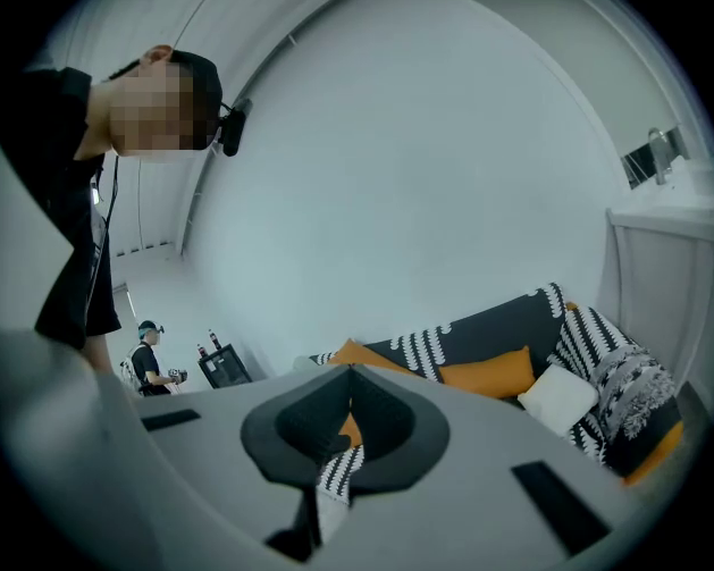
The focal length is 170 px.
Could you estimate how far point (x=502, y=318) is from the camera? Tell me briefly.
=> Maybe 23.0 inches.
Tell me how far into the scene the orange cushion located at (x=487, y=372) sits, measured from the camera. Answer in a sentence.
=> It's roughly 21.5 inches from the lens.
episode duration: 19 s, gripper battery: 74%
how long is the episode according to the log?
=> The episode duration is 19 s.
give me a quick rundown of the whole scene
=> It's a fisheye view of a pale room with a large blank wall and a couch covered in a patterned throw and cushions. A person in dark clothes and a cap leans in at the upper left, and another person stands further back holding something. A grey surface with dark gripper parts fills the foreground.
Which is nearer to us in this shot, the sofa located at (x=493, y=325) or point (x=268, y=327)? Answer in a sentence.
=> The sofa located at (x=493, y=325) is nearer the lens.
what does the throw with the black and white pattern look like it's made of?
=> It looks like woven or knitted fabric.
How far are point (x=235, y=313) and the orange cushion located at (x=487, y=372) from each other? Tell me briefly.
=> 89.1 inches
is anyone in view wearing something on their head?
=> Yes, the person at the upper left has a dark cap on with a device attached at the front.
